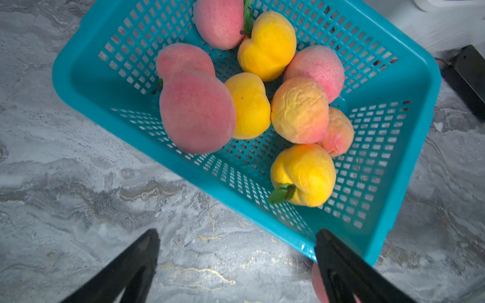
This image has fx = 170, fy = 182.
How far above or below the gripper's pointing line is the teal basket at (x=105, y=78) in the wrist camera image?
Up 2.5 inches.

How far above or below the gripper's pointing line is the orange-pink peach at (x=197, y=109) in the wrist camera image?
Up 1.9 inches.

From the jaws, how far left or right is the teal basket at (x=105, y=78)?
Left 5.6 inches.

Estimate how much forward motion is left before the fingertips draw level with the orange-pink peach at (x=197, y=109).
Around 3.0 inches.

What lateral offset separates the orange-pink peach at (x=197, y=109) from the gripper's fingertips?
Left 1.3 inches.

